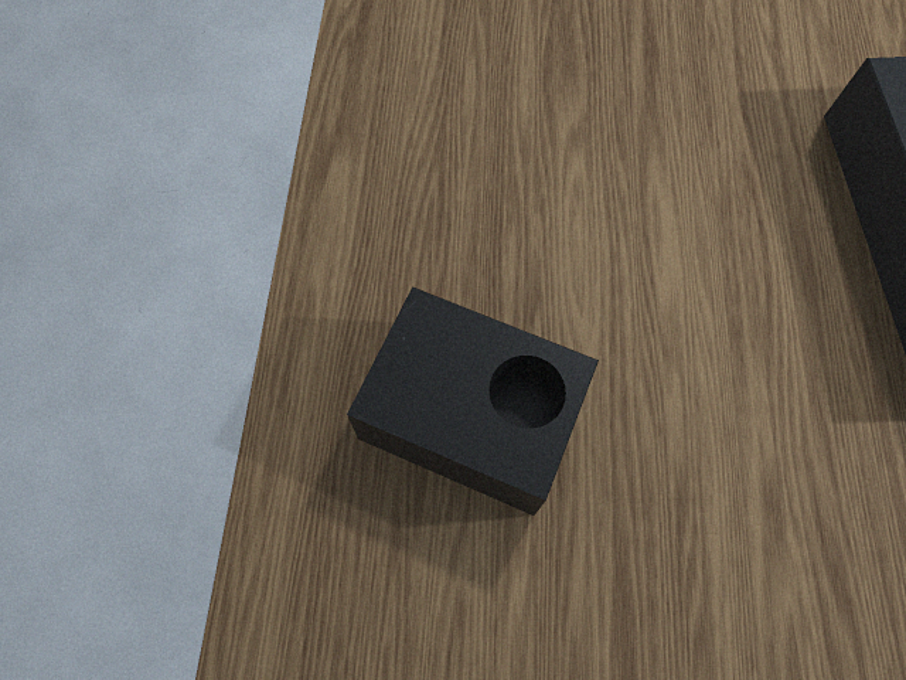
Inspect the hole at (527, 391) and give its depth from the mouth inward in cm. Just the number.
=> 2
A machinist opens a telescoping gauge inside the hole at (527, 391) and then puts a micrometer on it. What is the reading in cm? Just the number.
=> 3
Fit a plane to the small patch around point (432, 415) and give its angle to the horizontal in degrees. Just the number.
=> 0
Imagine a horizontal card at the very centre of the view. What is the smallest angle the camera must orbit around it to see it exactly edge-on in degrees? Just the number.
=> 67
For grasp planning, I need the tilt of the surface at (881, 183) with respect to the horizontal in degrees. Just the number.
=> 90
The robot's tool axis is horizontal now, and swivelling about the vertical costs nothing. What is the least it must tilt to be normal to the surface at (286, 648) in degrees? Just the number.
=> 90
